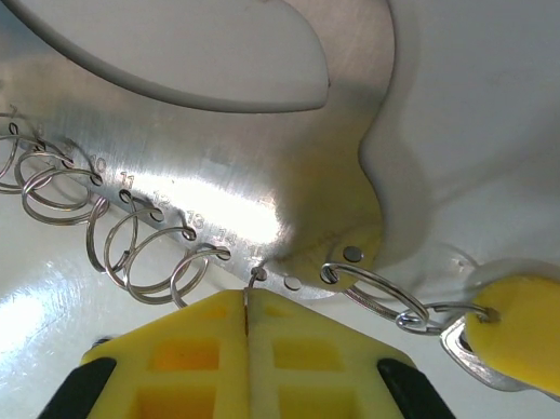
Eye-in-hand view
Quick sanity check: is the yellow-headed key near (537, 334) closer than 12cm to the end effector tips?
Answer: yes
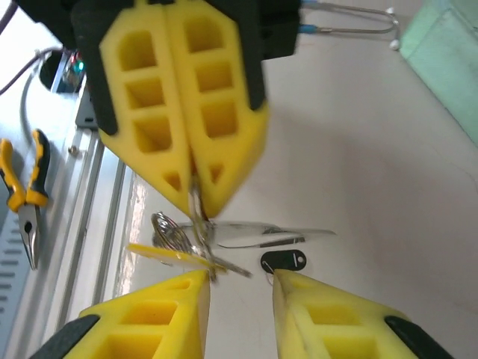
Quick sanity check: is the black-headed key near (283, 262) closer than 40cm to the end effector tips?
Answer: yes
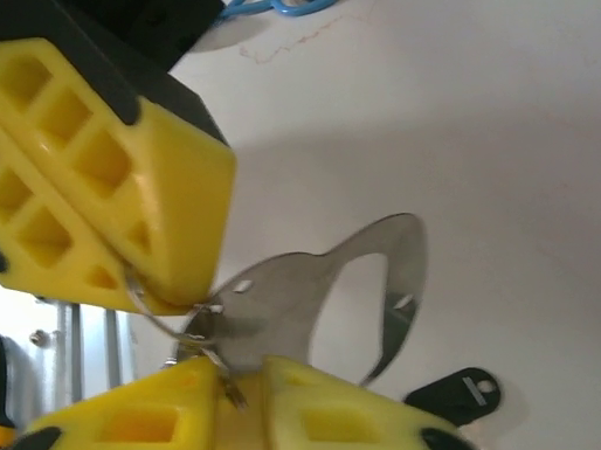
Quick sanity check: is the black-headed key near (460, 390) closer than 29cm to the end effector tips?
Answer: yes
